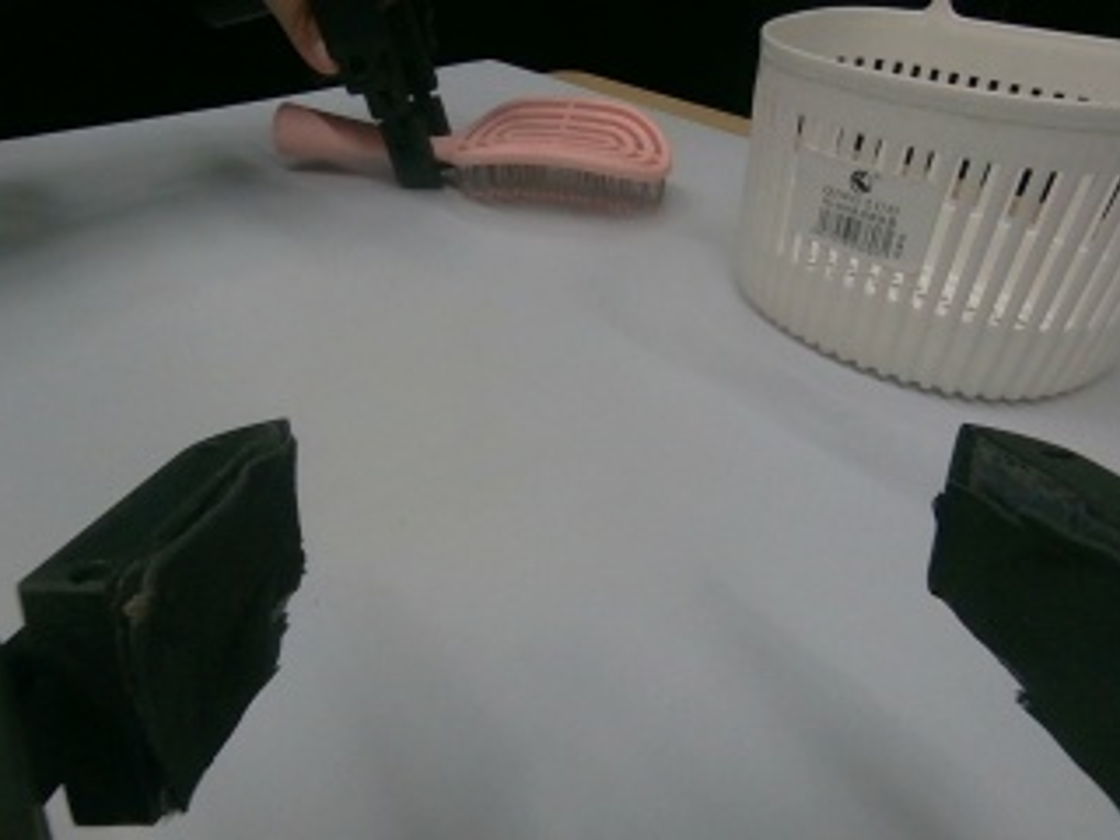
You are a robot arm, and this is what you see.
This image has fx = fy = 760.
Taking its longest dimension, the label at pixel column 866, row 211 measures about 48 millimeters.
